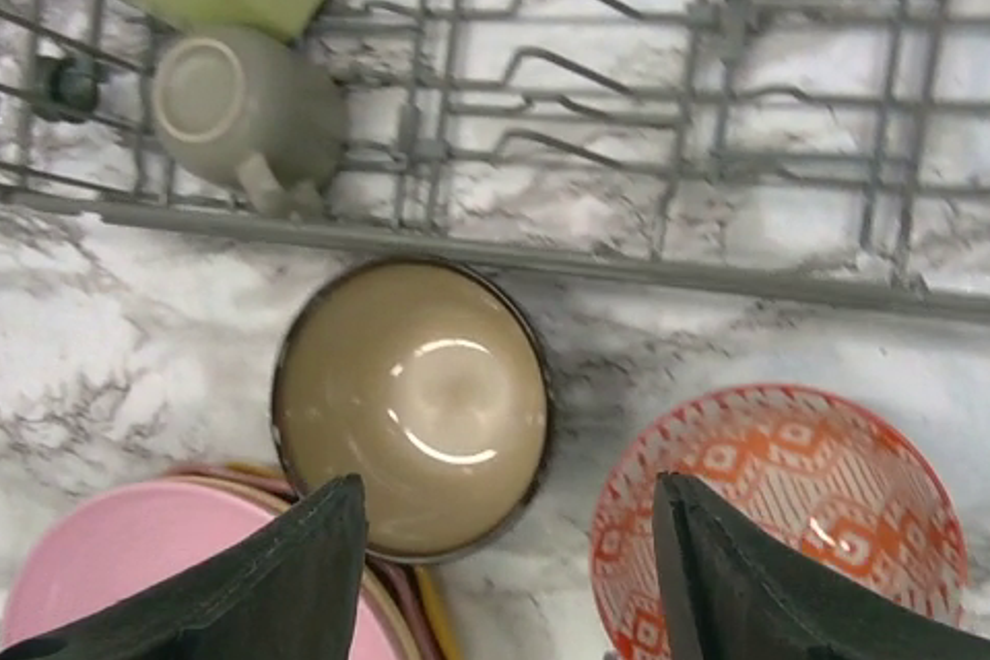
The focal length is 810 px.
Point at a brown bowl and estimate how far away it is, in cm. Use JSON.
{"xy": [411, 388], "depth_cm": 34.3}
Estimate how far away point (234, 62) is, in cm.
30.0
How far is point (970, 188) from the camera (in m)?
0.283
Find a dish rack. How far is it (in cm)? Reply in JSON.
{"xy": [906, 100], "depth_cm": 28.8}
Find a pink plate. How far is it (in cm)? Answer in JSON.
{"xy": [141, 533], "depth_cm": 32.9}
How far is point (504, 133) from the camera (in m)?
0.335
